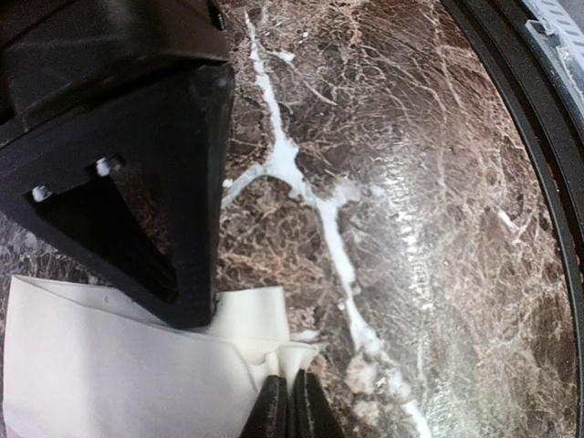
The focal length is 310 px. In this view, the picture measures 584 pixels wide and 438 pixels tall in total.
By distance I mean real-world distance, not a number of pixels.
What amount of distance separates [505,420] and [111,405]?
0.15m

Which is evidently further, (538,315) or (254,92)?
(254,92)

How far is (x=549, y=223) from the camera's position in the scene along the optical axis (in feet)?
0.34

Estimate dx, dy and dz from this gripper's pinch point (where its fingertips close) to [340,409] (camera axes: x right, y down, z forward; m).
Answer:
(0.017, 0.011, 0.001)

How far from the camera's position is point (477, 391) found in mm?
88

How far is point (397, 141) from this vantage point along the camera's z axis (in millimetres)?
118

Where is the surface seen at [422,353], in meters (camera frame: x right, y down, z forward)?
(0.048, 0.047, 0.095)

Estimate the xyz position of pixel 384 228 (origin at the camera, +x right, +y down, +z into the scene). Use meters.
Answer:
(0.036, 0.003, 0.109)

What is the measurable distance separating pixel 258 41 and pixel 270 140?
0.202 feet

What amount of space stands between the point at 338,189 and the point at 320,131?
0.03 meters

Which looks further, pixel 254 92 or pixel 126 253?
pixel 254 92

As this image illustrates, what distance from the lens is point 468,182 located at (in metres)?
0.11

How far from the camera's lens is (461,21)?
0.14 metres

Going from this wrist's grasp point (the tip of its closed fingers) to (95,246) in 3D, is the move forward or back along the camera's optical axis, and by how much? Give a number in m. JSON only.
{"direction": "back", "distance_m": 0.020}

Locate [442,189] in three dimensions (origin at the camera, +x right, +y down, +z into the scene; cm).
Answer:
(6.1, -1.2, 11.1)

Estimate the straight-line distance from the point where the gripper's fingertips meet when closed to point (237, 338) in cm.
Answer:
2.5

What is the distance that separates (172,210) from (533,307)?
132mm

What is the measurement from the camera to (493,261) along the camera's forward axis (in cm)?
10.1

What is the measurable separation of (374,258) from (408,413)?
58 millimetres

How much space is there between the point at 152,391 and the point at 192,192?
0.08m

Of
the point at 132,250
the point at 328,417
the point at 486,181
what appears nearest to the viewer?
the point at 328,417

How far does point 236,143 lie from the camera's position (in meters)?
0.12

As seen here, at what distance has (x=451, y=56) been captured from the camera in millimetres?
129

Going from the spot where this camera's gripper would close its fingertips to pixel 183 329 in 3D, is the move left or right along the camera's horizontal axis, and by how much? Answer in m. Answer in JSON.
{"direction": "left", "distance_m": 0.038}

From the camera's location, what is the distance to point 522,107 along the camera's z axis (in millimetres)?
118

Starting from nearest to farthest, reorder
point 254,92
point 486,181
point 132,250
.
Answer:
point 132,250 < point 486,181 < point 254,92

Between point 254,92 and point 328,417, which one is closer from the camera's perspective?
point 328,417
